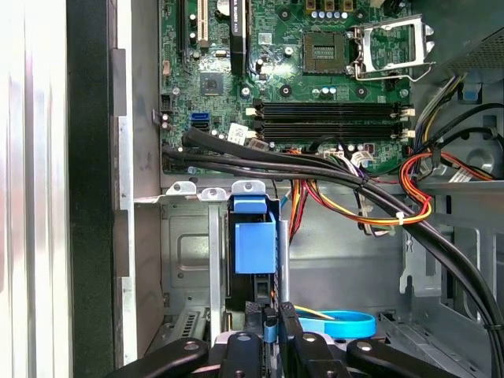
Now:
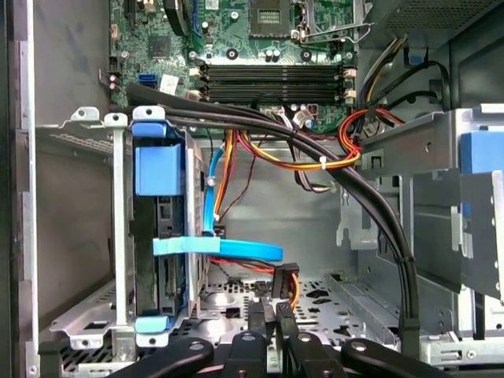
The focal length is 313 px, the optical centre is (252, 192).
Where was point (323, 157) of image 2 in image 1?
[400, 213]
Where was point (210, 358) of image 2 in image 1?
on the gripper
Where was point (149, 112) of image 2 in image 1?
[248, 186]
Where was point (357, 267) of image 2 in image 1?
[411, 306]
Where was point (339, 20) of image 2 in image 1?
[394, 55]
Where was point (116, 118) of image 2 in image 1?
[213, 192]
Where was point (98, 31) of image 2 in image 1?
[151, 70]
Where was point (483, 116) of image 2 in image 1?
out of view
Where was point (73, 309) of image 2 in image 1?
out of view
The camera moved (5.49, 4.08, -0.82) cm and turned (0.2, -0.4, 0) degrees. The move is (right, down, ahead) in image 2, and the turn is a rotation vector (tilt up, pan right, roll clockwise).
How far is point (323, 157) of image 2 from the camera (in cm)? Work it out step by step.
In image 1: (400, 213)
Lens distortion: small
With the camera's turn undone = (400, 213) rotated by (-0.2, 0.4, 0) degrees = (403, 214)
Shift in x = 403 - 323 = 80 px
Pixels from centre = 403 - 252 = 151 px
Depth = (focal length * move right - pixels from centre * move ahead) / shift = (313 * 5.49 - 151 * (-0.82)) / 80 = (1718.37 - (-123.82)) / 80 = 1842.19 / 80 = 23.0 cm
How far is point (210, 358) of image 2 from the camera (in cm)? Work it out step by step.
In image 1: it moves with the camera, so can't triangulate
Depth: about 10.2 cm
